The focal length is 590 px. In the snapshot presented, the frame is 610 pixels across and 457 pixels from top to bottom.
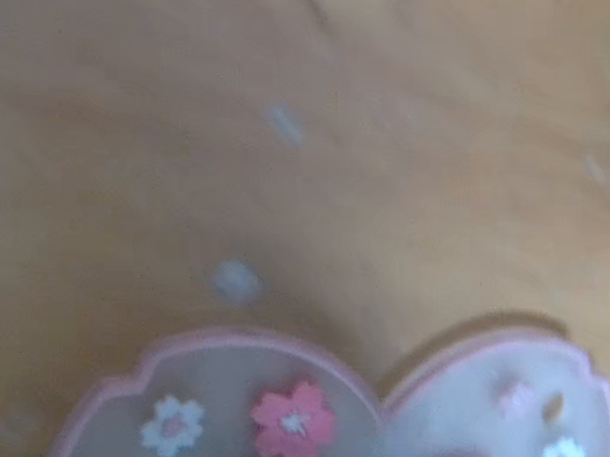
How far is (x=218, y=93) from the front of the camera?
90 mm

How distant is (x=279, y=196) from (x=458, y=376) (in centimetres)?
5.1

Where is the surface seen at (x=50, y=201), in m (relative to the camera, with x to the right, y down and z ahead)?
(-0.036, -0.003, 0.082)

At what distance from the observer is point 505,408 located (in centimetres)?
12.3

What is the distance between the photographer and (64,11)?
80 millimetres

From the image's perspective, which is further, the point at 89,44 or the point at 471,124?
the point at 471,124

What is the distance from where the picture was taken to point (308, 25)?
0.09m

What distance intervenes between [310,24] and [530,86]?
0.147 feet

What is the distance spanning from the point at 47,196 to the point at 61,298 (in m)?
0.01

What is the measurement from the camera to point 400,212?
0.348ft

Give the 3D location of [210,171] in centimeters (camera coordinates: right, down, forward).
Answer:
(-1.5, -0.8, 9.1)

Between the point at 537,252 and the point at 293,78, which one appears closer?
the point at 293,78

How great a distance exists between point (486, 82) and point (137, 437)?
0.271 ft

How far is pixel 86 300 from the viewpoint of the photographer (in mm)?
85

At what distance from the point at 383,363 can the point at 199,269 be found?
0.129 feet

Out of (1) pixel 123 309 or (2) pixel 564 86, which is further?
(2) pixel 564 86

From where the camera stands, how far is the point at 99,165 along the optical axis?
84 mm

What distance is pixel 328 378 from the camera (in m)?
0.10

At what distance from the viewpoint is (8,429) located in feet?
0.27

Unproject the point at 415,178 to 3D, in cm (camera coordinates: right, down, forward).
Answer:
(1.9, -0.8, 10.6)

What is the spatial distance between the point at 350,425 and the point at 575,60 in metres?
0.08
